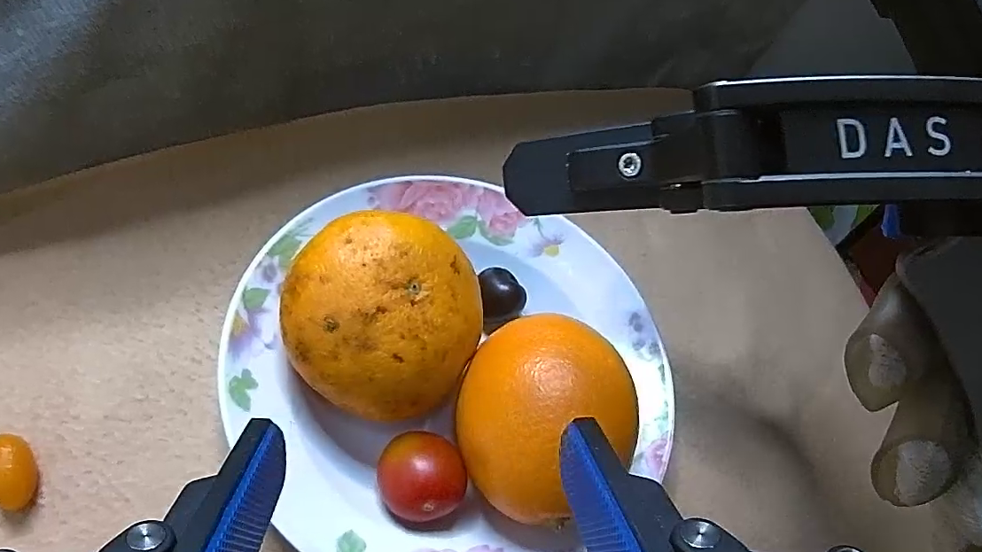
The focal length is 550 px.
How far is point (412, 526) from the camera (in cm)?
18.2
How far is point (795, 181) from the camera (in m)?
0.067
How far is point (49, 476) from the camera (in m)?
0.170
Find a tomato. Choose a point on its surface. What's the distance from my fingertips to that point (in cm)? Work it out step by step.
Where the fingertips would meet: at (421, 430), depth ≈ 13.1 cm
Tomato: at (423, 476), depth ≈ 17.6 cm
Ahead = object depth − fingertip depth = 17.6 − 13.1 = 4.5 cm
Right of the fingertips ≈ 0.0 cm
Down from the fingertips ≈ 2.8 cm
Total distance = √(ahead² + right² + down²) = √(4.5² + 0.0² + 2.8²) = 5.3 cm
